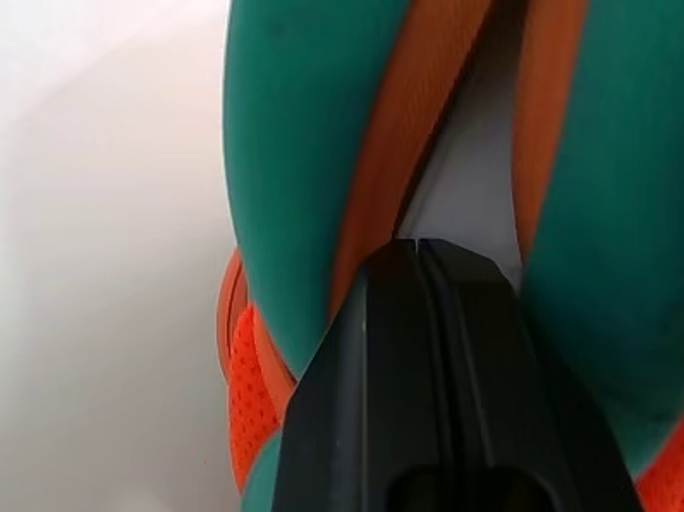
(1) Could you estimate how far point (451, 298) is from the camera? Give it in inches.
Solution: approx. 2.9 inches
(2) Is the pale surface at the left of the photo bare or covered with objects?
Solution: The pale surface at the left is bare.
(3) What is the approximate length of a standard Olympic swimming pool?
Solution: 50 metres.
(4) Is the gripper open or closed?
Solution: Closed, or very nearly so.
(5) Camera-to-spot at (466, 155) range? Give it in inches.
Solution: approx. 3.5 inches
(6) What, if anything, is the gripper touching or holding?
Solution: The gripper appears to be against a green padded item with orange trim.
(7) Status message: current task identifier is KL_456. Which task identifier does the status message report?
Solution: The status message reports the task identifier KL_456.
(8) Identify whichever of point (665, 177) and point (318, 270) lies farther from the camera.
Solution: point (318, 270)
